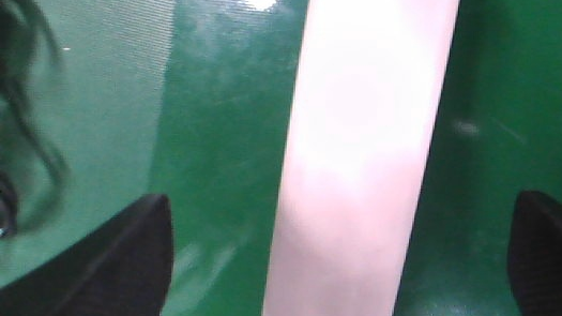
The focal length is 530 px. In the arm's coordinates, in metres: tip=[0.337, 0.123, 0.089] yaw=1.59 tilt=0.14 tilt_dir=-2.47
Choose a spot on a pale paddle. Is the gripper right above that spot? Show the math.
Pale paddle: pixel (364, 129)
Going straight down, the gripper lands at: (349, 187)
Error right in the picture ≈ 0.003 m
Error up in the picture ≈ 0.017 m
Picture right, in the arm's axes = (cos(yaw), sin(yaw)) = (cos(1.59), sin(1.59)) = (-0.019, 1.000)
Picture up, in the arm's axes = (-sin(yaw), cos(yaw)) = (-1.000, -0.019)
Move = error right * picture right + error up * picture up = 0.003 * (-0.019, 1.000) + 0.017 * (-1.000, -0.019) = (-0.017, 0.003) m
New position = tip + move = (0.337, 0.123) + (-0.017, 0.003) = (0.320, 0.126) m
Length of the move = sqrt((-0.017)^2 + 0.003^2) = 0.017 m
Lined up (within 0.02 m)? 0.017 < 0.02, so yes
